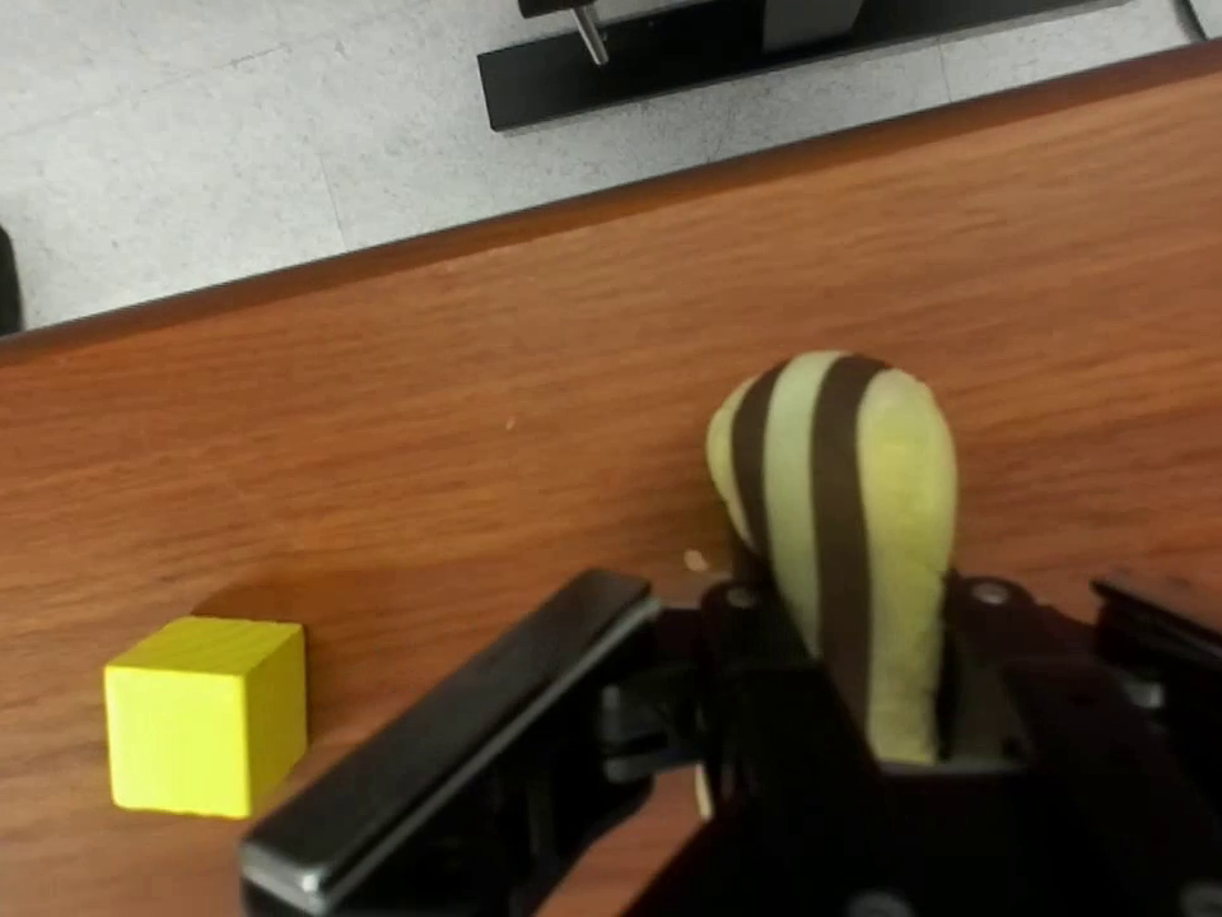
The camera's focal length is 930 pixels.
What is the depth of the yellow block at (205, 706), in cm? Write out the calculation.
Actual size ~ 4.2 cm
Opposite edges: (205, 618), (205, 814)
Apparent size = 814 - 618 = 196 px
Distance from the camera = focal length * actual size / apparent size = 930 * 4.2 / 196 = 19.9 cm
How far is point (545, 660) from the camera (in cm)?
11.1
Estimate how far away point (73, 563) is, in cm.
21.8
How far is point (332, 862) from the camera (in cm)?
8.0
